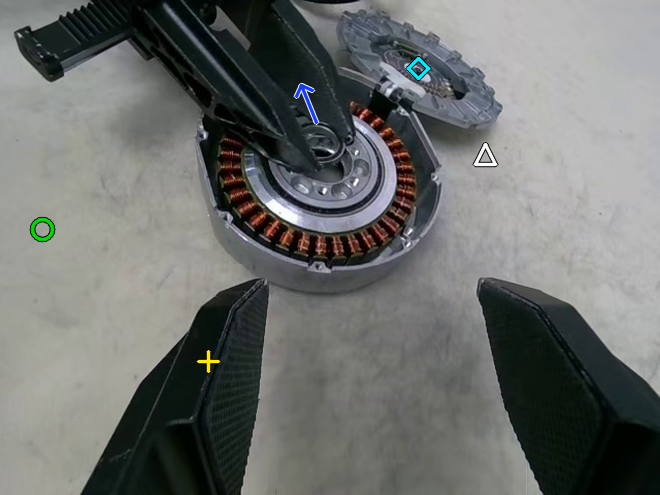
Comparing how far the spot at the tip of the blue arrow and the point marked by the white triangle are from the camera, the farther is the point marked by the white triangle.
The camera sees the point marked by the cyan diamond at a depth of 19.4 cm.
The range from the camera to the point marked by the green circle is 13.5 cm.
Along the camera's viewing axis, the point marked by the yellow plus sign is 6.6 cm out.
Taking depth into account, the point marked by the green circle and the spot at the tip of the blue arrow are 10.2 cm apart.
